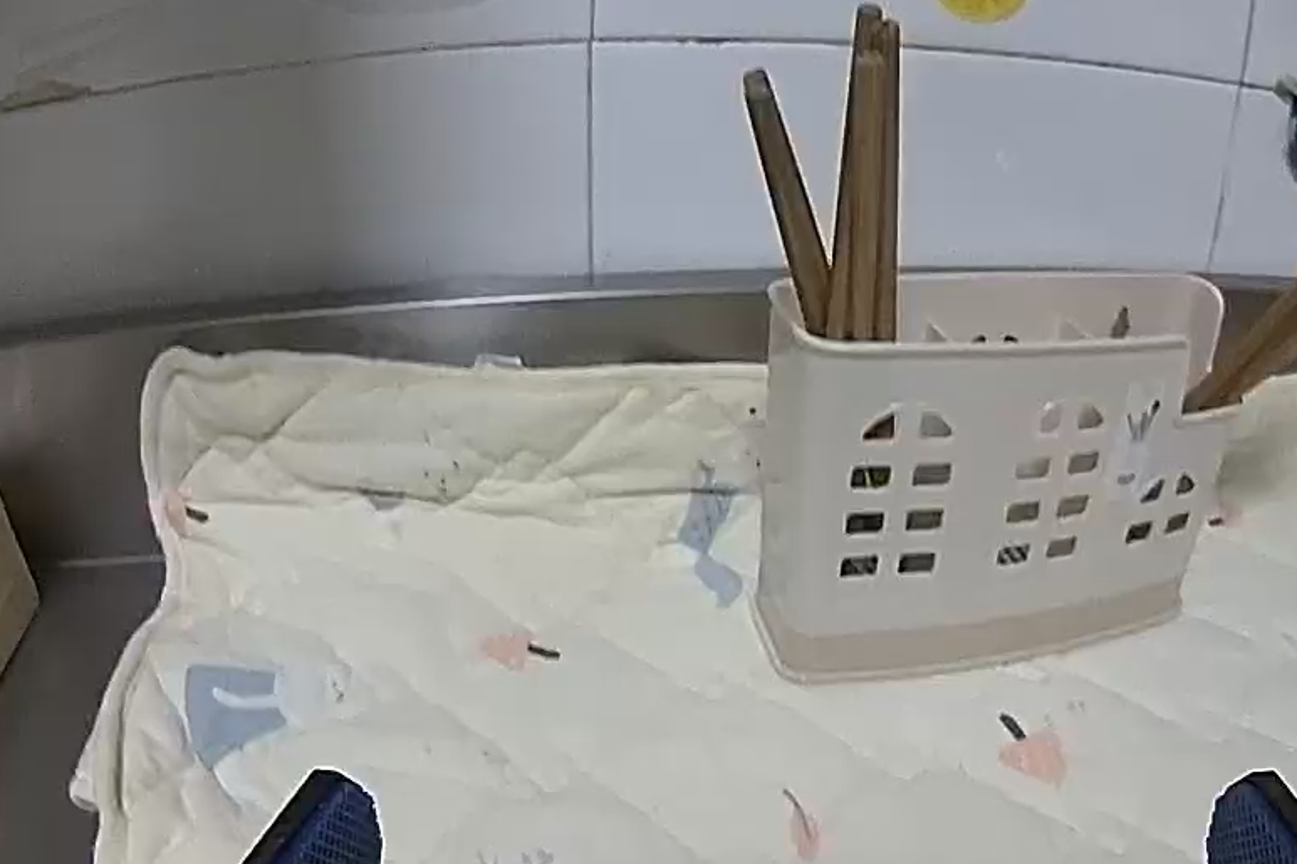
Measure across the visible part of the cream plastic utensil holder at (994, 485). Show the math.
Physical size: about 15.6 cm
Edges: (992, 274), (992, 661)
Apparent size = 661 - 274 = 387 px
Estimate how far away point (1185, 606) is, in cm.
45.6
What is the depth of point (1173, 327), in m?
0.429
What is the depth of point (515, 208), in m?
0.439
